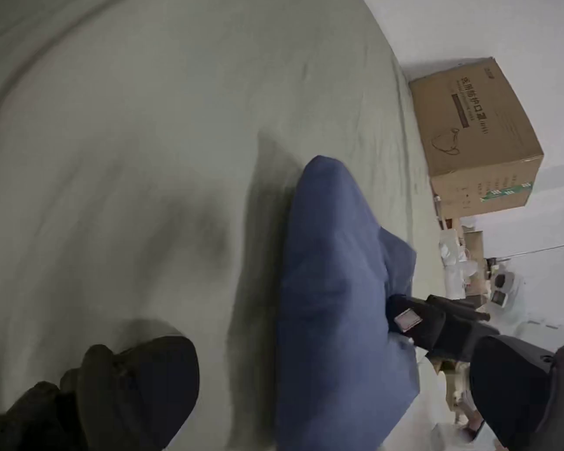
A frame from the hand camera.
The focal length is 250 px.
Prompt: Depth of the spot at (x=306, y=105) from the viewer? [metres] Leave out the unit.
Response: 0.206

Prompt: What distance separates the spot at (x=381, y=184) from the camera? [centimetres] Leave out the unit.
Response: 32.3

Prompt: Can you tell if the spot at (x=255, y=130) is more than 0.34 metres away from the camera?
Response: no

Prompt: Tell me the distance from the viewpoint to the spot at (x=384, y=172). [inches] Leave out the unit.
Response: 13.5

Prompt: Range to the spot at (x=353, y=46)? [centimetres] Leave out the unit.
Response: 36.4

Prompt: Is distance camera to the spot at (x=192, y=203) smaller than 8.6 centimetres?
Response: no

